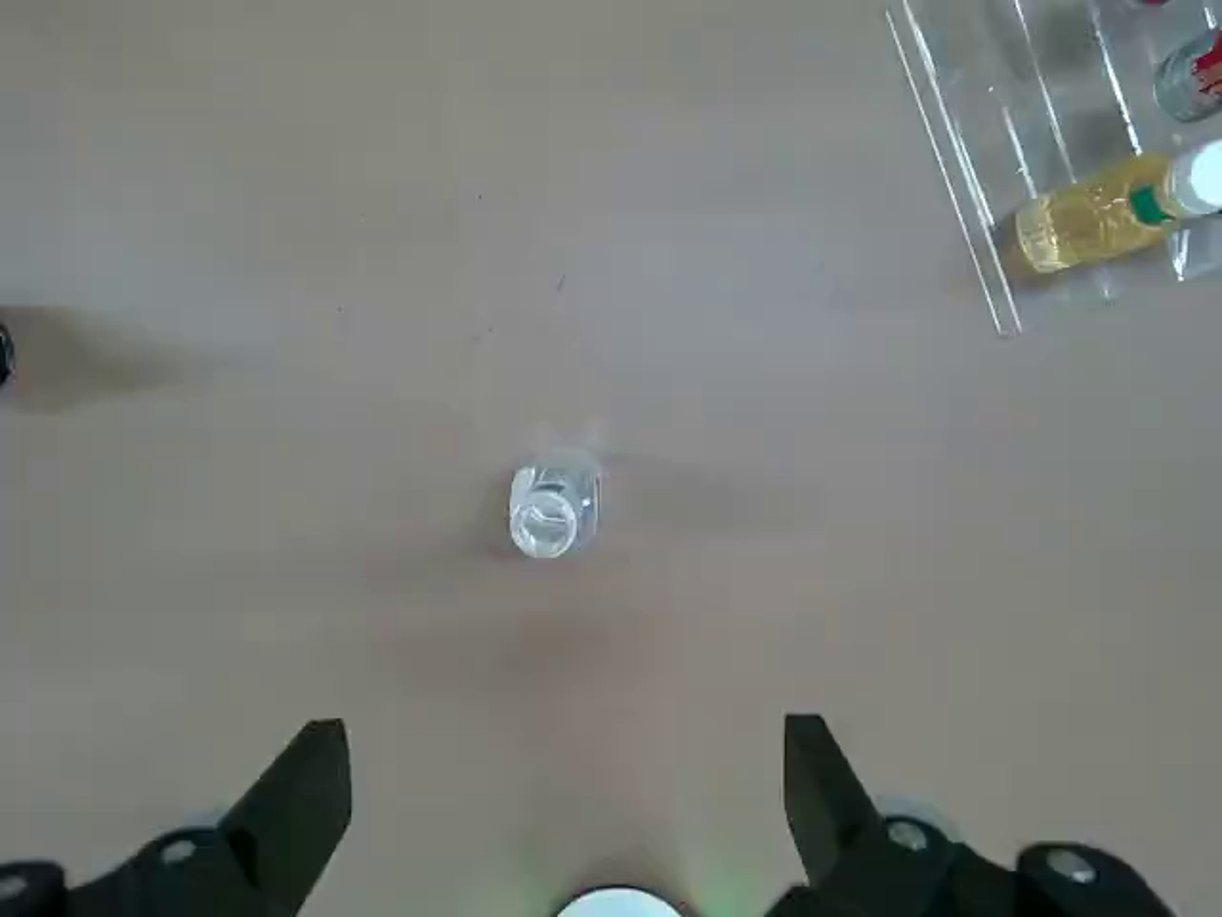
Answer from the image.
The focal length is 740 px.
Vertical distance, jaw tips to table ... 49.4cm
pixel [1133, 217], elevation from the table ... 11.9cm
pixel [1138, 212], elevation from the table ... 12.7cm
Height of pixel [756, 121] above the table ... 0.0cm
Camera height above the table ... 64.3cm
